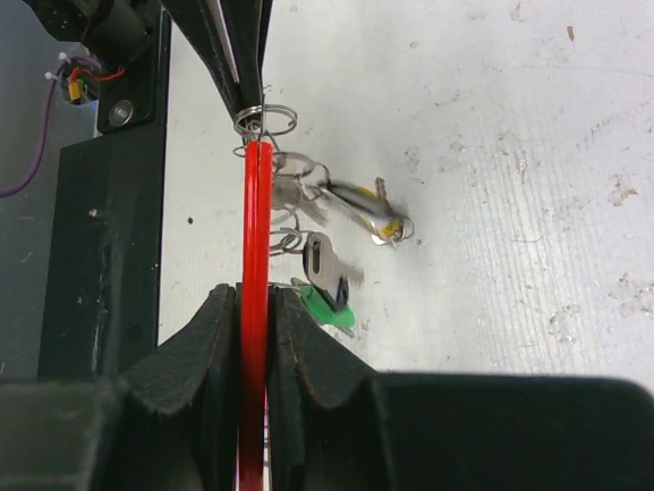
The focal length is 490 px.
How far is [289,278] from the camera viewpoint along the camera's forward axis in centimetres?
34.9

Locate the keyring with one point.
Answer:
(256, 211)

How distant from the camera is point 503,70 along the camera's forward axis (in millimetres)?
380

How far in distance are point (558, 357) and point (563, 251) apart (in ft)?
0.222

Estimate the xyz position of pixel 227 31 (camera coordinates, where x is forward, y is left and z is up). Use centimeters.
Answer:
(19.9, 4.1, 8.9)

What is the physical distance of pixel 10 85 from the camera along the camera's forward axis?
564mm

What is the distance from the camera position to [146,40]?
492 mm

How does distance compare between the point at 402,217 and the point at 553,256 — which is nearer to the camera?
the point at 553,256

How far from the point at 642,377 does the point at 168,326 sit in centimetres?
33.0

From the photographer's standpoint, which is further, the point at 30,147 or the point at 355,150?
the point at 30,147

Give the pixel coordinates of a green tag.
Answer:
(327, 313)

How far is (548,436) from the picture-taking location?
0.034 metres

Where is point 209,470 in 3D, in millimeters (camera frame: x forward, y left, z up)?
(72, 18, -33)

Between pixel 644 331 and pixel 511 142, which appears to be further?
pixel 511 142

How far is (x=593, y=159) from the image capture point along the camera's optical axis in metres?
0.346

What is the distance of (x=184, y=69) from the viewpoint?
0.479m

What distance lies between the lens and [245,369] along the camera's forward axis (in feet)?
0.362

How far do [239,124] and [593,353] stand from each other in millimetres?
249

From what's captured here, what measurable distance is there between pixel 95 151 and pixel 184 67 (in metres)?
0.126
